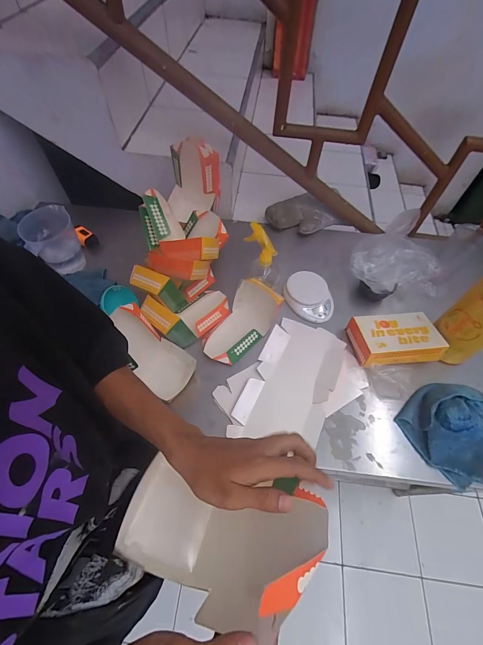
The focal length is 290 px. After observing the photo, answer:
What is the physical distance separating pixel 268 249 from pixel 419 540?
1.31 metres

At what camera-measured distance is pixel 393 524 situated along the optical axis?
1153 millimetres

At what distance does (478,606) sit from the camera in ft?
3.49

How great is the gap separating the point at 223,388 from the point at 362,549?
40.76 inches

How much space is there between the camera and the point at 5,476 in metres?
0.21

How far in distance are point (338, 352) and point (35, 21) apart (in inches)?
45.39

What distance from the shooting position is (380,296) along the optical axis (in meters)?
0.77

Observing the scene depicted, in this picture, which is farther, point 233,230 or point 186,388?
point 233,230

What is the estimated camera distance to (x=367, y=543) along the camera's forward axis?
1149mm

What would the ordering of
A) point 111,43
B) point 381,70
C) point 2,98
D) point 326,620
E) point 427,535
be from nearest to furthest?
point 381,70 < point 111,43 < point 2,98 < point 326,620 < point 427,535

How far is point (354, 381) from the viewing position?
25.56 inches

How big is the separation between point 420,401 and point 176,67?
3.051 ft

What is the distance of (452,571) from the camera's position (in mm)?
1119

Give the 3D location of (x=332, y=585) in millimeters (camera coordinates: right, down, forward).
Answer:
(341, 986, 1089)

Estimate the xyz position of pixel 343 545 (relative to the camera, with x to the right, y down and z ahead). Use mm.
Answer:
(404, 884, 1156)

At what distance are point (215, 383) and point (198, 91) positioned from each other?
697 millimetres

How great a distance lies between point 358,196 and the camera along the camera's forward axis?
1385mm

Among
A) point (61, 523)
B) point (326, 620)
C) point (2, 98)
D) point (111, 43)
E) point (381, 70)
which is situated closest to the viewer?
point (61, 523)

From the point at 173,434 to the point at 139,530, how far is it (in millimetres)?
132

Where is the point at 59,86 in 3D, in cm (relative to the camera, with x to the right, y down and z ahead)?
(-44.7, -57.9, 71.4)

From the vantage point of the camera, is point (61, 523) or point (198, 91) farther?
point (198, 91)

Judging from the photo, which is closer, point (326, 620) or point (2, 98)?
point (2, 98)

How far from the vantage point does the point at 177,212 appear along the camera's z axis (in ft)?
2.76
